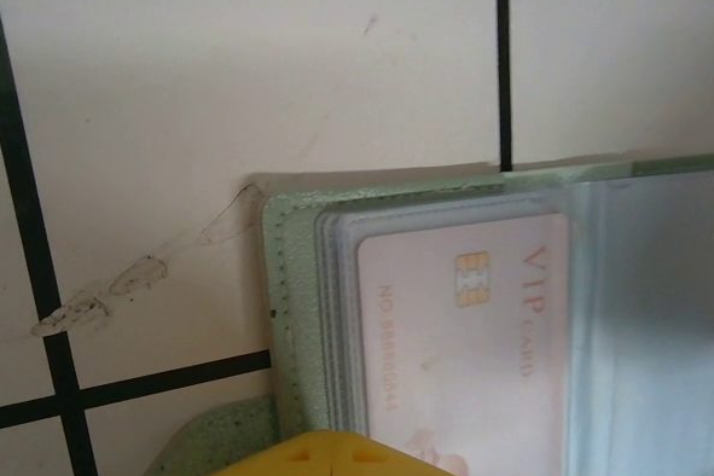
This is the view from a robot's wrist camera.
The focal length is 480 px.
Q: If the right half of the photo were blacked out, could you still see the pale whitish credit card at column 465, row 343?
A: no
Q: To centre the card holder at column 586, row 458 by extending the frame, which side should I extend, right or left?
A: right
